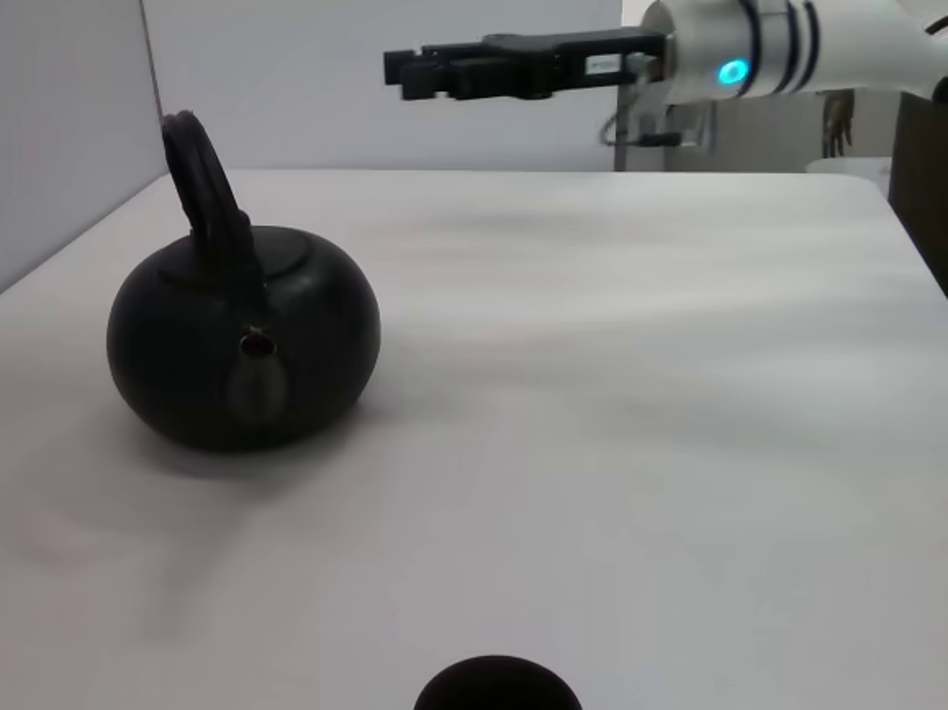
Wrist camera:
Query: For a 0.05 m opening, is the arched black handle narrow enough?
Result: yes
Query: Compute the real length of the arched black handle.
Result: 0.090 m
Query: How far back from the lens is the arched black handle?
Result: 0.441 m
